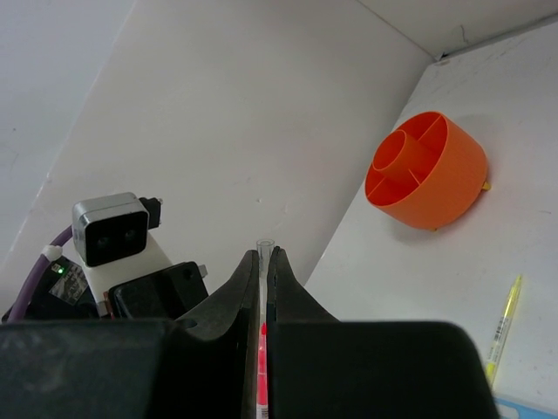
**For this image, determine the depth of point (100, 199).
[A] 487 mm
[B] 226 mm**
B

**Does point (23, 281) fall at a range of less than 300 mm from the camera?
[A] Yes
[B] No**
B

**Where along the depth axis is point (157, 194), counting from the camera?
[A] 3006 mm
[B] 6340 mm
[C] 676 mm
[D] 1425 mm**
C

